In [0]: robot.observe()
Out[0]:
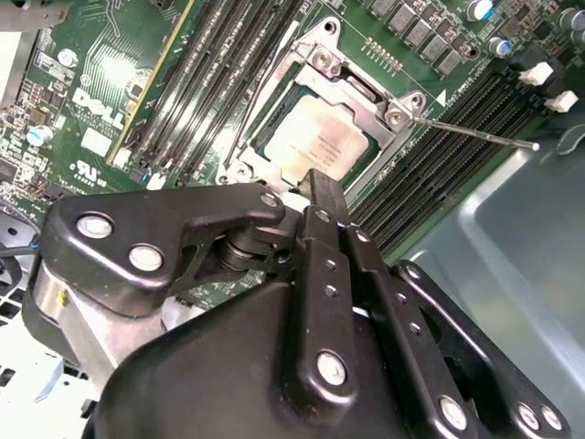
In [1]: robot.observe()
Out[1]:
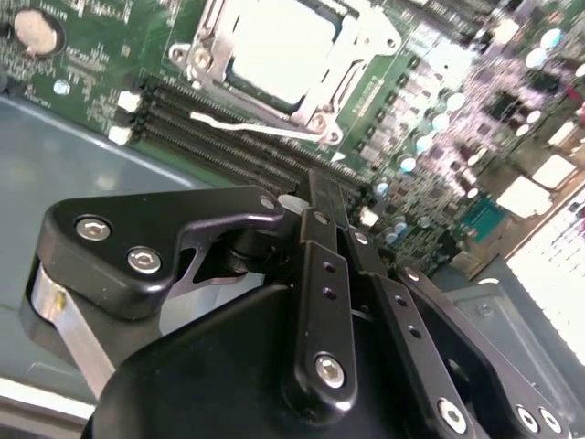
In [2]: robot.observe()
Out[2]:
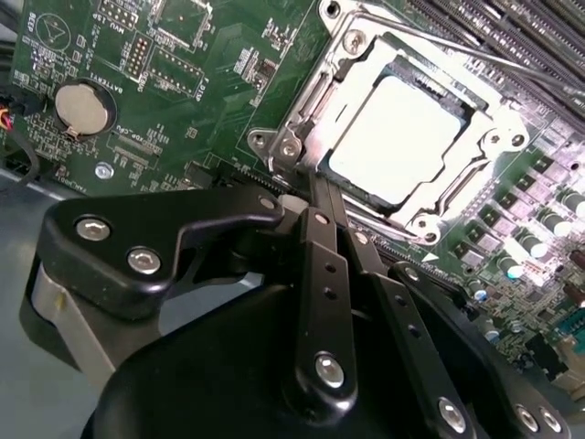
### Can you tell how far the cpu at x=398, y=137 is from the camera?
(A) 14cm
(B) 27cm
A

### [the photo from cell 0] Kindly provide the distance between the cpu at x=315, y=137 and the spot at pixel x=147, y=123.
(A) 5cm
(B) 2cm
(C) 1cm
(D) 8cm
D

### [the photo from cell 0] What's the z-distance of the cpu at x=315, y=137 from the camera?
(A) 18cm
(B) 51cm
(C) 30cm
A

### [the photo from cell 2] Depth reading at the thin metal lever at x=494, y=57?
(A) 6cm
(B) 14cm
B

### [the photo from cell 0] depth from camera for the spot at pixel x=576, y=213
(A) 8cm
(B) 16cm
B

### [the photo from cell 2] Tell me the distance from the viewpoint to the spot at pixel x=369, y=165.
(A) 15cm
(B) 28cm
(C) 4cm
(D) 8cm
A

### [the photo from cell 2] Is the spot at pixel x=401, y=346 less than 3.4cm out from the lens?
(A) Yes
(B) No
B

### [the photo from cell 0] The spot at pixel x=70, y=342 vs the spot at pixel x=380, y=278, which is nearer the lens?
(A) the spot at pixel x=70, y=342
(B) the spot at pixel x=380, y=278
A

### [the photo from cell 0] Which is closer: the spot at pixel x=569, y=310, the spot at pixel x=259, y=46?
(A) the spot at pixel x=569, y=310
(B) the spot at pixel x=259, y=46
A

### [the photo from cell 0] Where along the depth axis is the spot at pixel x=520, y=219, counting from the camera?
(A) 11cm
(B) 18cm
B

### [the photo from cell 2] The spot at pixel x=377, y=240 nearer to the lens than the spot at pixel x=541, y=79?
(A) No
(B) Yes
A

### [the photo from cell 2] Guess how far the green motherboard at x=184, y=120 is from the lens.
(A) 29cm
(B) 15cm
B

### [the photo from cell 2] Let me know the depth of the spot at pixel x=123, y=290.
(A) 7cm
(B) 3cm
A

